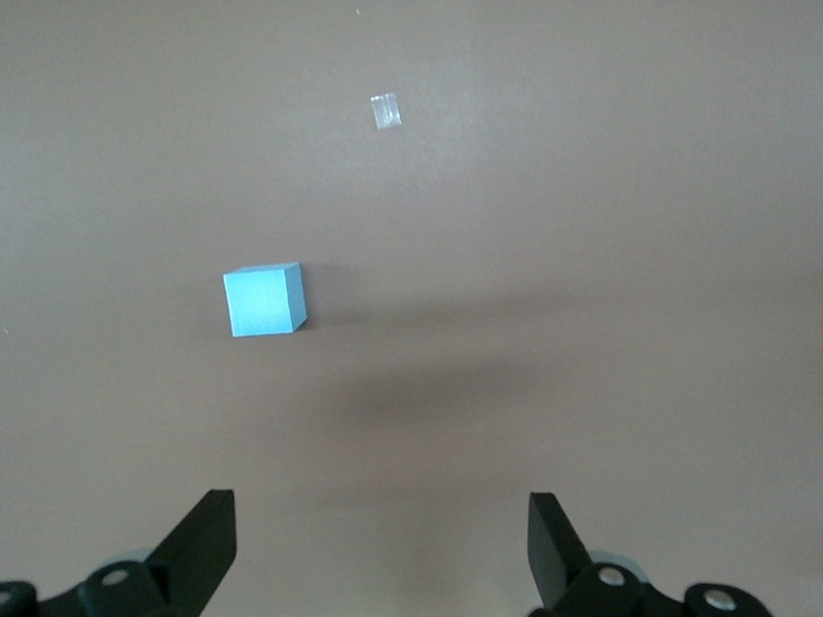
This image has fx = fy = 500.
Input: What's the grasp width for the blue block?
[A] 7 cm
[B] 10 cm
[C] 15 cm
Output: A
